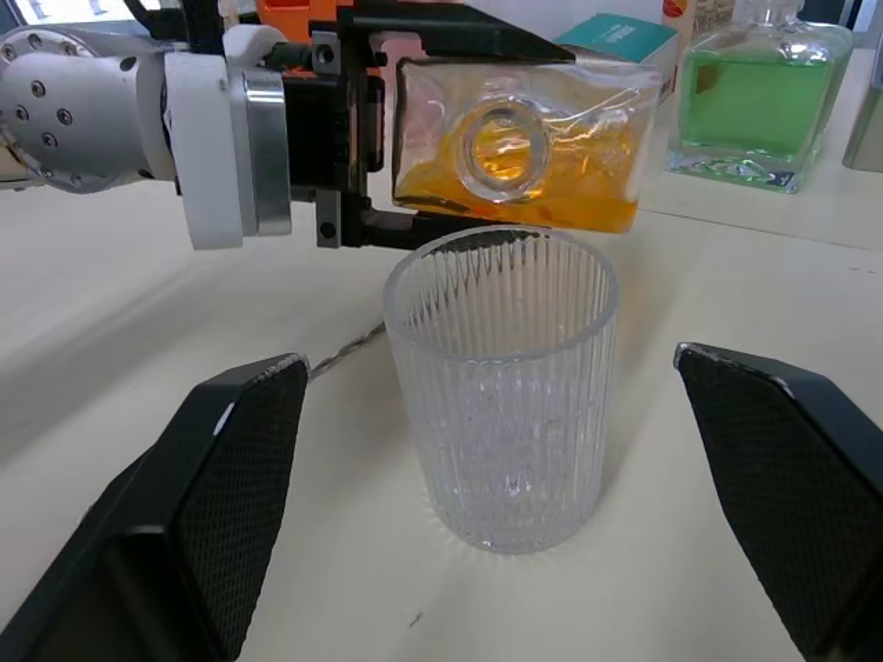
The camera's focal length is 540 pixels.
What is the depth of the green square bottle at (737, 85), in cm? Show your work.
Actual span ≈ 9.5 cm
Endpoints: (682, 75), (832, 103)
Span in the image = √((832 − 682)² + (103 − 75)²) = 153 px
Distance = focal length × actual span ÷ span in the image = 540 × 9.5 ÷ 153 = 33.5 cm
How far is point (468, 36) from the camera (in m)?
0.169
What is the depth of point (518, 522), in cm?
18.1
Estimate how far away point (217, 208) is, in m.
0.170
